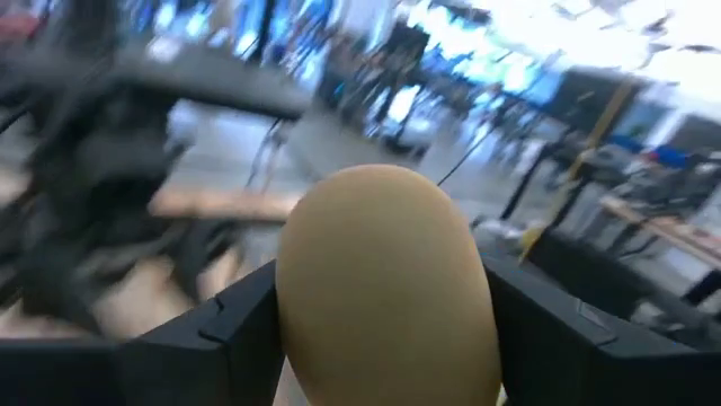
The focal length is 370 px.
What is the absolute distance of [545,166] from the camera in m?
3.375

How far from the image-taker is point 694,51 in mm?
3345

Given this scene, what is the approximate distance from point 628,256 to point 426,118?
2.542m

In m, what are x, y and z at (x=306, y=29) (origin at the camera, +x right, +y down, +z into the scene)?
(-0.636, -2.245, 4.654)

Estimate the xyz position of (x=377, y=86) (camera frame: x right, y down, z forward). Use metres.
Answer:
(0.261, -1.473, 4.508)

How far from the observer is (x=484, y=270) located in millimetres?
94

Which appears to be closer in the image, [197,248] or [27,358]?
[27,358]

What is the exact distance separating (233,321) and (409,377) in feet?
0.119

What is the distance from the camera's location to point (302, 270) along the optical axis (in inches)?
3.06

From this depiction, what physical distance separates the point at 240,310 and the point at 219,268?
49.2 cm

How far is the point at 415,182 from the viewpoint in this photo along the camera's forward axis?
0.086m

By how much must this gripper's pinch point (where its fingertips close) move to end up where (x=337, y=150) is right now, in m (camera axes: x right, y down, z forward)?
(-0.214, -0.595, 3.722)

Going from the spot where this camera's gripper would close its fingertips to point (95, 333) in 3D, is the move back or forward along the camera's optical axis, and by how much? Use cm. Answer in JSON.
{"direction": "forward", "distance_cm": 10.5}

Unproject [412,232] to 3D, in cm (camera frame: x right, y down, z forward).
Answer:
(1.2, 0.6, 7.7)

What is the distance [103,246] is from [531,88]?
14.693ft

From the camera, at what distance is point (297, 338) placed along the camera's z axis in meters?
0.079

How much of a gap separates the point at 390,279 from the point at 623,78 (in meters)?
2.755

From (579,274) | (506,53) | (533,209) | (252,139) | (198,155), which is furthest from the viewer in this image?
(506,53)

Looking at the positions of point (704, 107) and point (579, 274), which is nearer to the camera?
point (579, 274)

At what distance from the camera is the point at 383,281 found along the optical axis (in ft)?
0.242

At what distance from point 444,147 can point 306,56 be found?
6.977 feet

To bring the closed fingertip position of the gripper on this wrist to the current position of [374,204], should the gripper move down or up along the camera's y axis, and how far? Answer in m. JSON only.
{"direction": "up", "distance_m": 0.019}

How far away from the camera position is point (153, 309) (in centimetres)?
43.1

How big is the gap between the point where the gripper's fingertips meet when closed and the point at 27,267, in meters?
0.228

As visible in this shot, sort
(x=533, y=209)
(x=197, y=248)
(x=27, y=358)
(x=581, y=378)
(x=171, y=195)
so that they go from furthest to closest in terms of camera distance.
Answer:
(x=533, y=209)
(x=171, y=195)
(x=197, y=248)
(x=581, y=378)
(x=27, y=358)

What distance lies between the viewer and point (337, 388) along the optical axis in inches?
2.99
